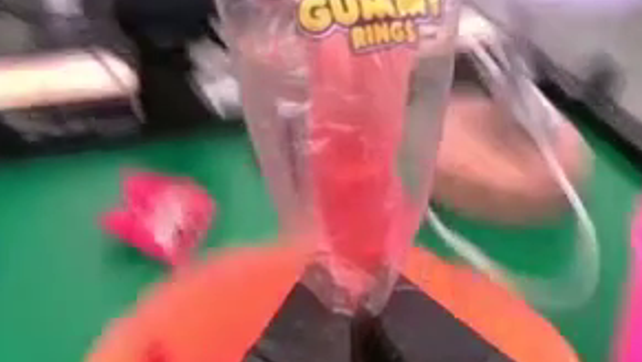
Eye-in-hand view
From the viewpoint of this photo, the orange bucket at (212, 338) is 298 millimetres away.
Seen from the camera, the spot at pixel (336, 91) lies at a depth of 95 millimetres.
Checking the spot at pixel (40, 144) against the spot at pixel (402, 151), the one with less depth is the spot at pixel (402, 151).
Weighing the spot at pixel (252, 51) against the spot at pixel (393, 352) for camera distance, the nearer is the spot at pixel (393, 352).
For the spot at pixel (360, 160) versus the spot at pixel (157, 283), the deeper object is the spot at pixel (157, 283).
